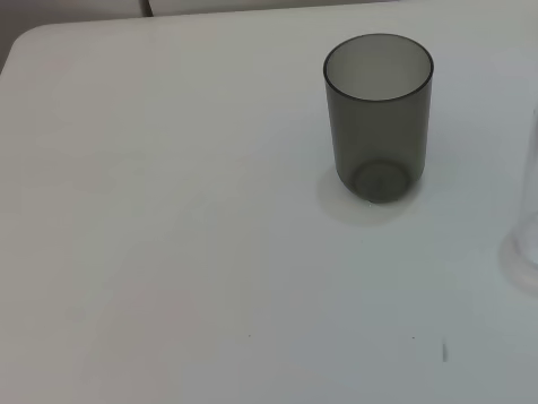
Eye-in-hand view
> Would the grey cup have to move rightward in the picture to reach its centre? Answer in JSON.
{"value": "no"}
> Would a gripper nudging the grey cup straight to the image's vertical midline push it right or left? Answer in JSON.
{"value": "left"}
